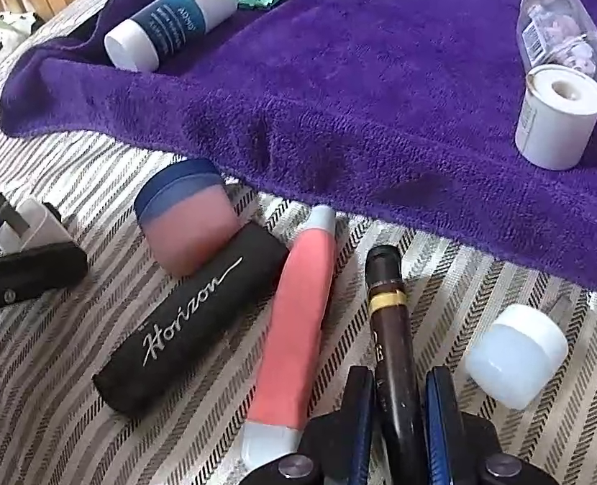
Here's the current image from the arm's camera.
Could you estimate how far point [521, 427] is from the camera?
Answer: 106 mm
does the camera sit more than 200 mm from point [160, 224]
Write 1 for yes and 0 for no.
Answer: 0
Is point [284, 440] nearer to the camera than point [474, 255], or the other way round?
Answer: point [284, 440]
I want to know how far point [474, 255] is from point [78, 385].
Answer: 149 mm
Length of the straight line joining point [521, 427] and point [160, 224]?
Answer: 134 mm
Along the viewing direction, how far away is point [37, 239]?
Answer: 153 mm
